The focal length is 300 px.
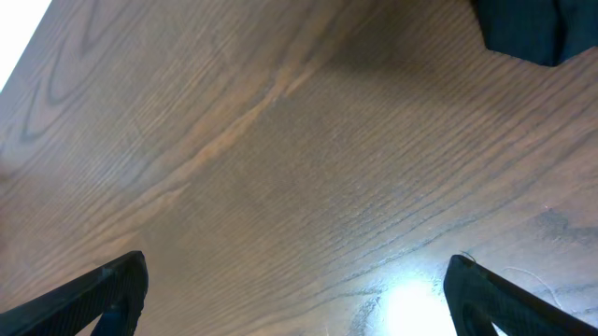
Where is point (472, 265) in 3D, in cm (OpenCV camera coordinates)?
(5.0, 2.8, 8.5)

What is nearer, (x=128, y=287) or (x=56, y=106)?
(x=128, y=287)

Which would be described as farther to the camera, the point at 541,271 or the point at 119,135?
the point at 119,135

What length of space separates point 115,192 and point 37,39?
0.897 ft

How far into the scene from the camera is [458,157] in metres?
0.213

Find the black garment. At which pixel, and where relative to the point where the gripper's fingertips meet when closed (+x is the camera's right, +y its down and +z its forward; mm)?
(528,26), offset (143, -121, 90)

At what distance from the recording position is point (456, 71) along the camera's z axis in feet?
0.693

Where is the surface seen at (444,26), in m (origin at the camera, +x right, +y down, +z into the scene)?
(0.105, -0.099, 0.213)

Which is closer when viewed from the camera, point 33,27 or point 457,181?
point 457,181

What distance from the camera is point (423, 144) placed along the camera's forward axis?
22.3cm

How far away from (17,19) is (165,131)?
1.000ft

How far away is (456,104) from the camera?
21.2 centimetres

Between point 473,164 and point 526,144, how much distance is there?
3.3 cm

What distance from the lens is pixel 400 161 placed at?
231mm

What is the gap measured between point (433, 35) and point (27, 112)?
56.8 cm

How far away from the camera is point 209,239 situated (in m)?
0.316

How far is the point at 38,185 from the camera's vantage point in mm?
457

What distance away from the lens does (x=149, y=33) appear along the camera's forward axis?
340 millimetres
